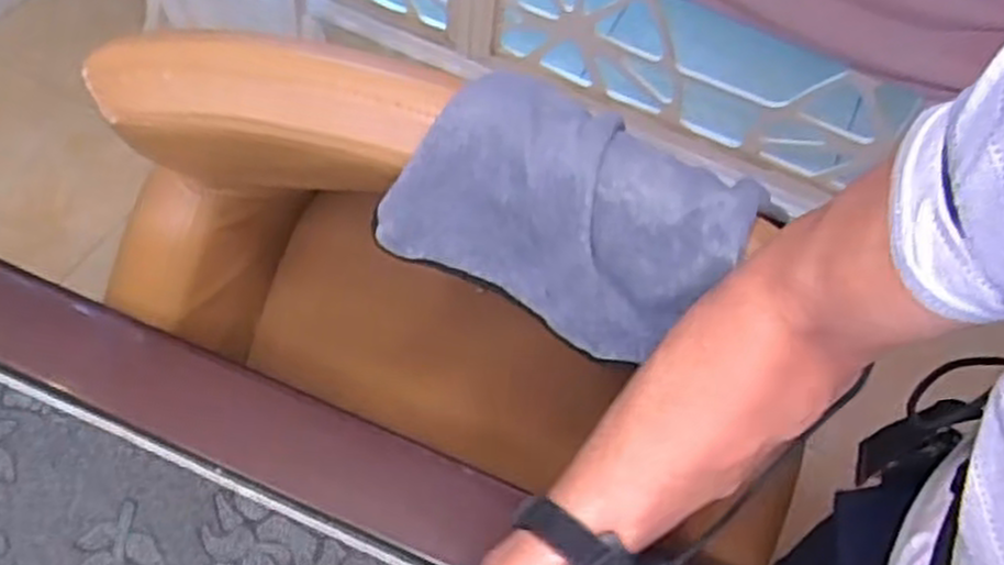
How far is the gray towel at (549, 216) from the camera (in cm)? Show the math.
Endpoints: (431, 128), (723, 278)
Actual size ≈ 21.8 cm
Size in pixels = √((723 - 431)² + (278 - 128)²) = 328 px
Focal length ≈ 870 px
Depth = focal length · actual size / size in pixels = 870 · 21.8 / 328 = 57.8 cm
